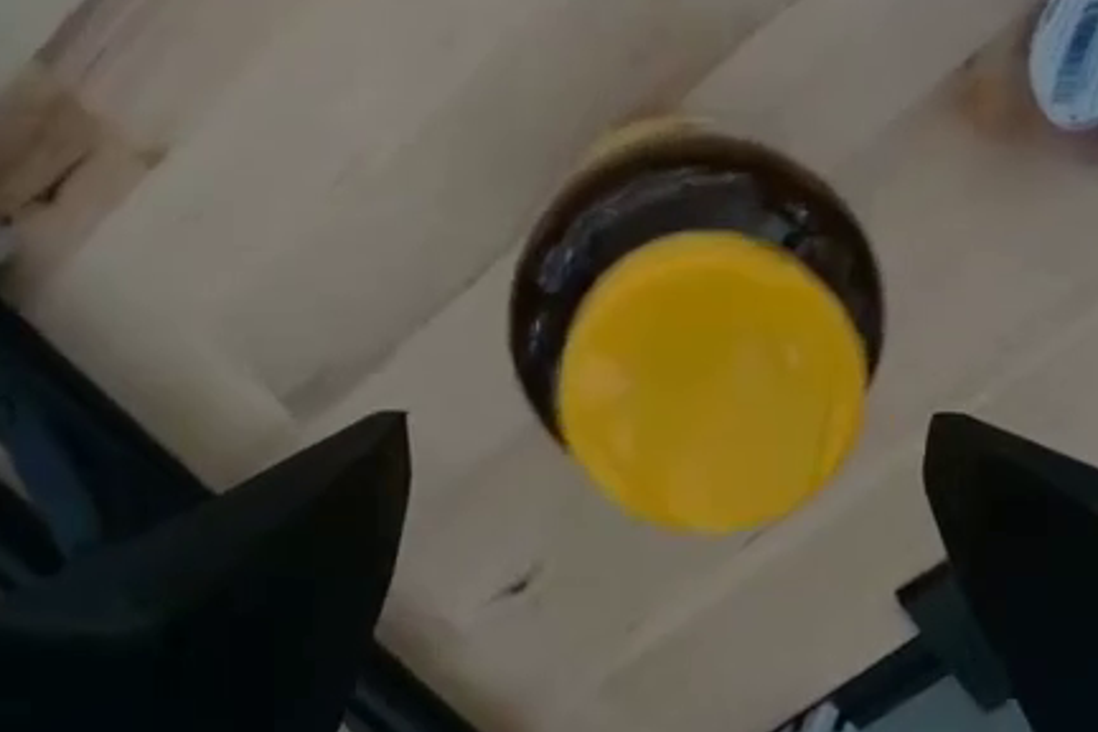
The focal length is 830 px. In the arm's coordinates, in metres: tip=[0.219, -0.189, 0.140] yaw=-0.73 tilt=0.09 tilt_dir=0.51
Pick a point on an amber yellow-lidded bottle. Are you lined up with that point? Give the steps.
Amber yellow-lidded bottle: pixel (707, 364)
Where the gripper would land: (670, 411)
Error right in the picture: about 0.005 m
Error up in the picture: about 0.007 m
Picture right, in the arm's axes = (cos(yaw), sin(yaw)) = (cos(-0.73), sin(-0.73)) = (0.745, -0.667)
Picture up, in the arm's axes = (-sin(yaw), cos(yaw)) = (0.667, 0.745)
Move = error right * picture right + error up * picture up = 0.005 * (0.745, -0.667) + 0.007 * (0.667, 0.745) = (0.008, 0.002) m
Target = tip + move = (0.219, -0.189) + (0.008, 0.002) = (0.227, -0.187) m
Distance to move = sqrt(0.008^2 + 0.002^2) = 0.008 m
Lined up (within 0.02 m)? 0.008 < 0.02, so yes
